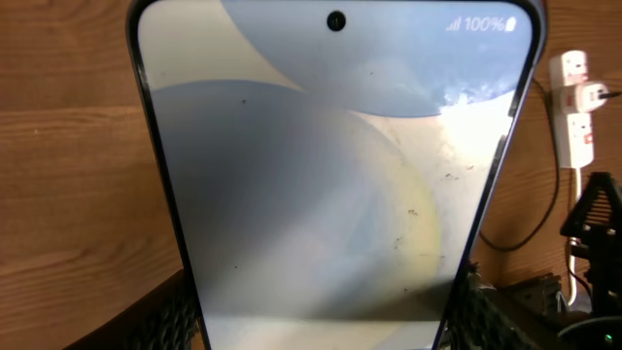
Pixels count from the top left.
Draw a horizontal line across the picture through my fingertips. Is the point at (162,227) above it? Yes.
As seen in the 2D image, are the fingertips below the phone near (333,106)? Yes.
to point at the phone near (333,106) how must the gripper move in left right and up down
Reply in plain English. Aligning the claw with the phone in the gripper frame takes 0.5 centimetres to the right and 5.7 centimetres up.
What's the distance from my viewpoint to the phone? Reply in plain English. The phone is at a depth of 6.4 centimetres.
